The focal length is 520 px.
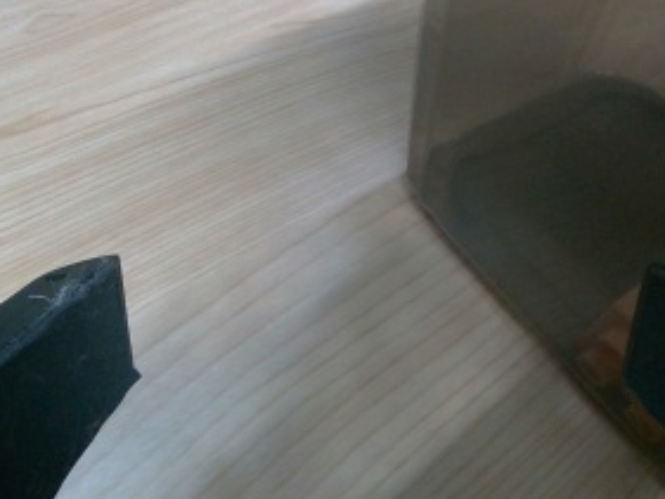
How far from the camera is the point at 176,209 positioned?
6.48 inches

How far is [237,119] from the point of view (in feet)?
0.625

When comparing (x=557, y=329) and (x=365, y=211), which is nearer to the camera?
(x=557, y=329)

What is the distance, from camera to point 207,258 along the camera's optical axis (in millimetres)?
153

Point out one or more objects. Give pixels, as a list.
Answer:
- storage box (588, 154)

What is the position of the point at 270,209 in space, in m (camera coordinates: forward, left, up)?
(0.165, 0.020, 0.013)

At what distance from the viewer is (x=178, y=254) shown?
155 millimetres

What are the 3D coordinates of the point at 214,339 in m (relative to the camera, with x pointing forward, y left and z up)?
(0.138, 0.032, -0.024)

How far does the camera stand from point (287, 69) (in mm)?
209

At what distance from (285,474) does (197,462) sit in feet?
0.069

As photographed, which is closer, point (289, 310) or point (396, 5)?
point (289, 310)

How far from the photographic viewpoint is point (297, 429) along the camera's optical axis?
12.4 cm

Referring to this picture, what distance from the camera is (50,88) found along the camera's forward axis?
19.5 cm

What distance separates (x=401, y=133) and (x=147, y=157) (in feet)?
0.297

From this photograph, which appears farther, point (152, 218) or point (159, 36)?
point (159, 36)

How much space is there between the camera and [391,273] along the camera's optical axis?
151mm

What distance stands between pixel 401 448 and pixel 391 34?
0.177 metres

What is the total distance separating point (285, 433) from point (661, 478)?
0.299 feet
